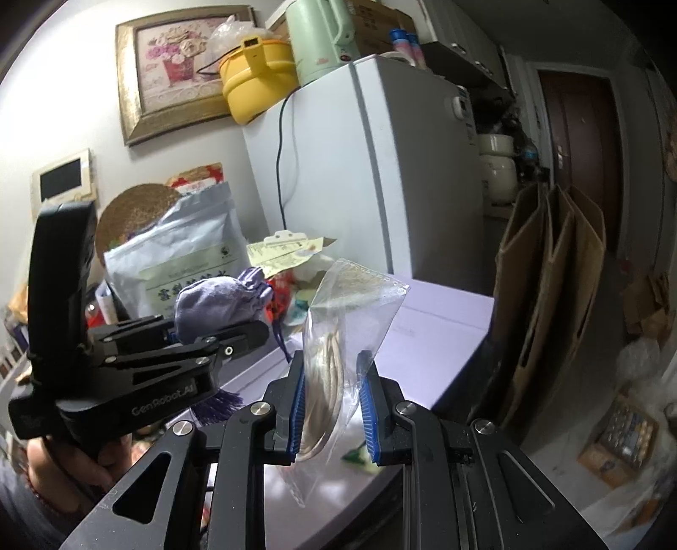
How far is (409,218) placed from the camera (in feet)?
1.349

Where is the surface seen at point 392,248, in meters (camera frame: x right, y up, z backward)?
(0.108, 0.072, -0.462)

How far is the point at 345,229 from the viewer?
0.530 metres

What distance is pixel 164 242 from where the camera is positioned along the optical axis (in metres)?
0.266

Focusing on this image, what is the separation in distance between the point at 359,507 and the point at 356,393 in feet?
0.561

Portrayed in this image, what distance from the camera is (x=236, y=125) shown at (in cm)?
67.0

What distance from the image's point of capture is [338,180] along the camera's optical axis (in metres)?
0.476

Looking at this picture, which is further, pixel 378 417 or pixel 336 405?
pixel 336 405

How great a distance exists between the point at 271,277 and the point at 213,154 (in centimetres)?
51.9

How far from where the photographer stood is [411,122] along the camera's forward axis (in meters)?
0.366

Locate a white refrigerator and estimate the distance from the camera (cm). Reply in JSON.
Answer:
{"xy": [360, 169], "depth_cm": 42.4}

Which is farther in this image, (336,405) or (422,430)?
(336,405)

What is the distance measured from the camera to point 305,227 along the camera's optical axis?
0.632m

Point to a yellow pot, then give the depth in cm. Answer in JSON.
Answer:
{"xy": [258, 76], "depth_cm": 45.4}

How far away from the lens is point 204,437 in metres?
0.066

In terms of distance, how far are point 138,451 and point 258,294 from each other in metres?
0.286

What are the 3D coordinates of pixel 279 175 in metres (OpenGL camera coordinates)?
(-0.126, 0.263, -0.556)

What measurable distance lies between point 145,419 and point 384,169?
0.430 metres

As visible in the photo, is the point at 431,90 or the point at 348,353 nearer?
the point at 348,353

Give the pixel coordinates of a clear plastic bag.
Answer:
(350, 321)

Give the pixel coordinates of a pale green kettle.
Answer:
[321, 38]
